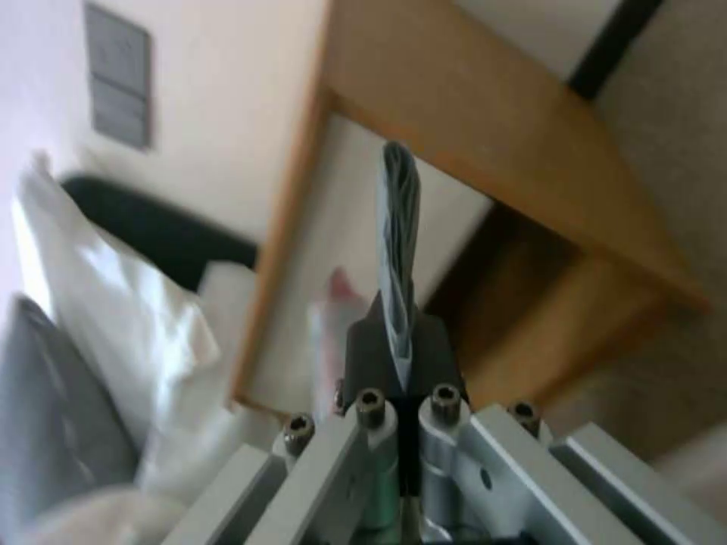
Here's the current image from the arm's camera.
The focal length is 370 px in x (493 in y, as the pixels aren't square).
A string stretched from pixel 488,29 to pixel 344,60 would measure 36.6 centimeters.
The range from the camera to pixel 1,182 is 72.2 centimeters.
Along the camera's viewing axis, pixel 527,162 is 35.9 centimeters out.
